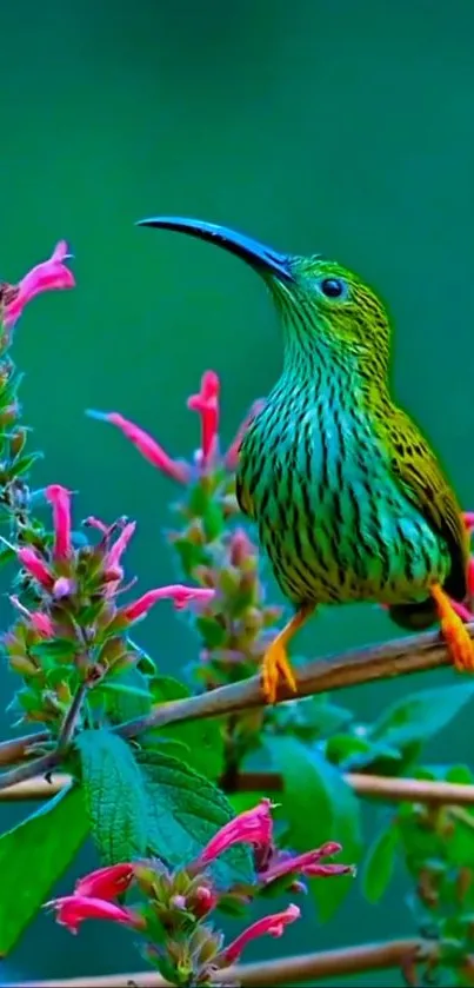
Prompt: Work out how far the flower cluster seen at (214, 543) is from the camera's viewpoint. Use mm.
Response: 754 mm

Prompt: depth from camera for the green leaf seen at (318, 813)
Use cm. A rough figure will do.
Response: 69 cm

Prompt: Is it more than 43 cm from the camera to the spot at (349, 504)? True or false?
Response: true

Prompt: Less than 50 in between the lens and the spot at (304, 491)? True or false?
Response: true

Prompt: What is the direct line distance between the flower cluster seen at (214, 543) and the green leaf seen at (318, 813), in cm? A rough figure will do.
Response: 10 cm

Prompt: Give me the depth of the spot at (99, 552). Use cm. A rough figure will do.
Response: 60 cm

